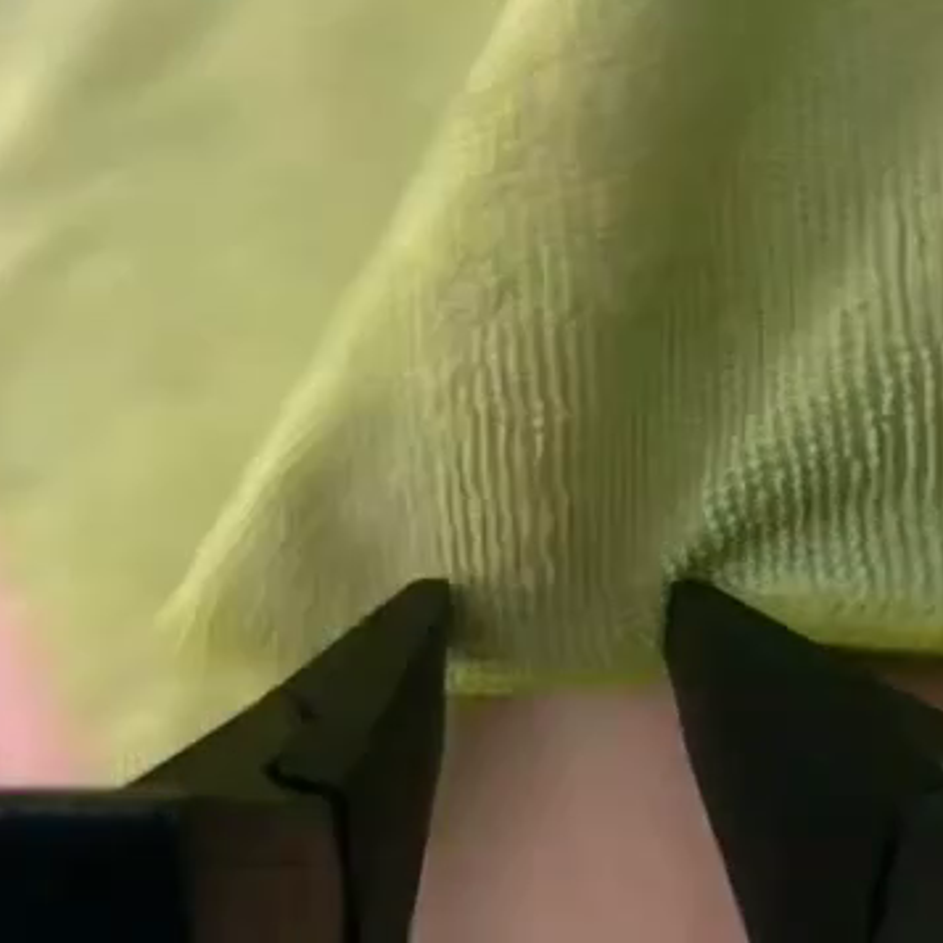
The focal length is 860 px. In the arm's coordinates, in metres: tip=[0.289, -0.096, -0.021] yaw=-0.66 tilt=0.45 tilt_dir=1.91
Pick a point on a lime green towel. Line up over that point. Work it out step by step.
Lime green towel: pixel (558, 297)
Where the gripper would land: (576, 625)
Error right in the picture ≈ 0.001 m
Error up in the picture ≈ 0.040 m
Picture right, in the arm's axes = (cos(yaw), sin(yaw)) = (cos(-0.66), sin(-0.66)) = (0.790, -0.613)
Picture up, in the arm's axes = (-sin(yaw), cos(yaw)) = (0.613, 0.790)
Move = error right * picture right + error up * picture up = 0.001 * (0.790, -0.613) + 0.040 * (0.613, 0.790) = (0.025, 0.031) m
Goal = tip + move = (0.289, -0.096) + (0.025, 0.031) = (0.314, -0.065) m
Distance to move = sqrt(0.025^2 + 0.031^2) = 0.040 m
Lined up to begin with (within 0.02 m)? 0.040 >= 0.02, so no
